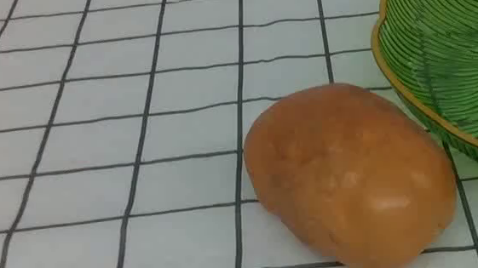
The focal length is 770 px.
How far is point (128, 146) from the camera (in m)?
0.370
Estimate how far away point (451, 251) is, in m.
0.304
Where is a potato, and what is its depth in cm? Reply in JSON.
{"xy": [351, 174], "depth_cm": 26.8}
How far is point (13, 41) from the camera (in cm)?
45.5
